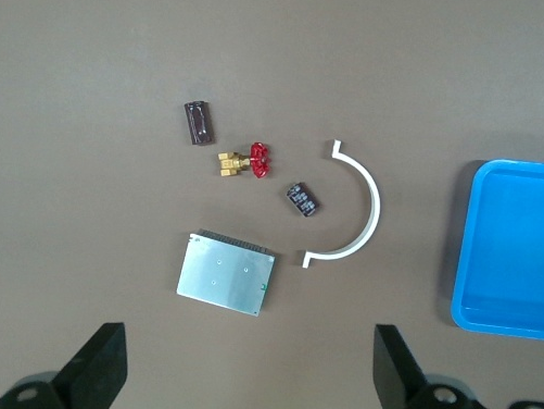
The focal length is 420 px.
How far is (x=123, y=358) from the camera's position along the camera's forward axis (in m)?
0.155

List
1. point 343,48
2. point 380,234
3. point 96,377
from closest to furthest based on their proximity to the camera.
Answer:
1. point 96,377
2. point 343,48
3. point 380,234

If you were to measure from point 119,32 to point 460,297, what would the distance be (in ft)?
2.122

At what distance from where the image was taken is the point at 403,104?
61.9 centimetres

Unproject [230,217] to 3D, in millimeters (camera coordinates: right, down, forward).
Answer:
(-64, 19, 660)

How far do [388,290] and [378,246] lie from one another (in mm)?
75

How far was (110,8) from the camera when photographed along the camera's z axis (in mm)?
614

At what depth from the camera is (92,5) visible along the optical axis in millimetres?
615

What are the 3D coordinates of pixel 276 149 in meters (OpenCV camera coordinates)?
(0.007, -0.084, 0.639)

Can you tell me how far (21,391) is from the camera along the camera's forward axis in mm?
107

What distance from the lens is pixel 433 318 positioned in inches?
26.47

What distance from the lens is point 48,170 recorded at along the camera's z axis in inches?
25.98

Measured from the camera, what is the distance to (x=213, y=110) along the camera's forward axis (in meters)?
0.633

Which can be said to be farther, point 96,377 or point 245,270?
point 245,270

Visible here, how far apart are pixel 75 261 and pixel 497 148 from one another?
683 mm

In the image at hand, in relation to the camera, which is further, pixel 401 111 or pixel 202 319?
pixel 202 319

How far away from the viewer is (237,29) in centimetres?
61.2

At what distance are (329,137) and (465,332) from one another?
0.380 meters

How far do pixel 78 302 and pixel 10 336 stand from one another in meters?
0.136

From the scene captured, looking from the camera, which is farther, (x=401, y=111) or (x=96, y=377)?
(x=401, y=111)

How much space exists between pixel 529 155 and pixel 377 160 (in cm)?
22.8

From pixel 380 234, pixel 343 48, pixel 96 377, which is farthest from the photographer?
pixel 380 234

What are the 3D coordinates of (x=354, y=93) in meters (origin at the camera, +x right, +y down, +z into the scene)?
(0.123, -0.166, 0.619)
